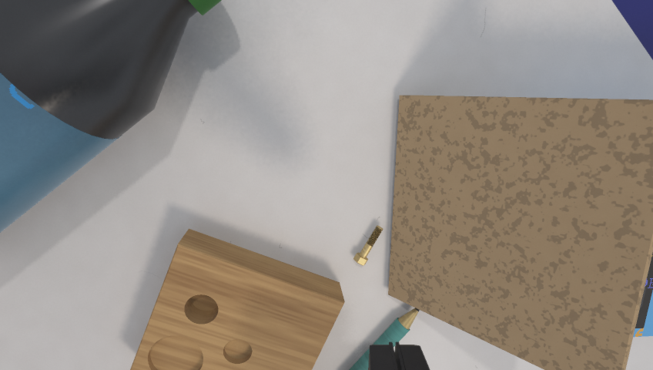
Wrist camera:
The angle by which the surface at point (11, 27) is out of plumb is 77°.
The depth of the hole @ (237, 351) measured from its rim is 4 mm.
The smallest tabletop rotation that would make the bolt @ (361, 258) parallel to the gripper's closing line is 61°.
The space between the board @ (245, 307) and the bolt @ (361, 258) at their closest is 16 mm.
